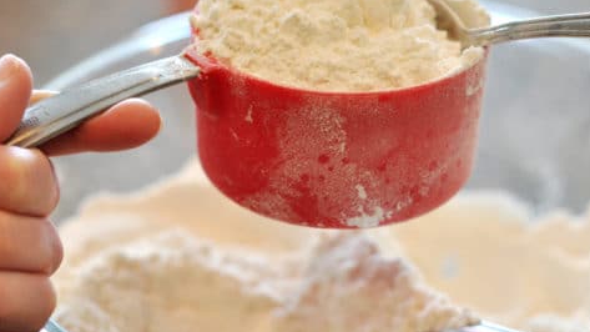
Q1. How far does the red measuring cup at (336, 145) lie from the point of view of this shot, in millimeters? No need to be exact. Return JSON.
A1. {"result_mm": 416}

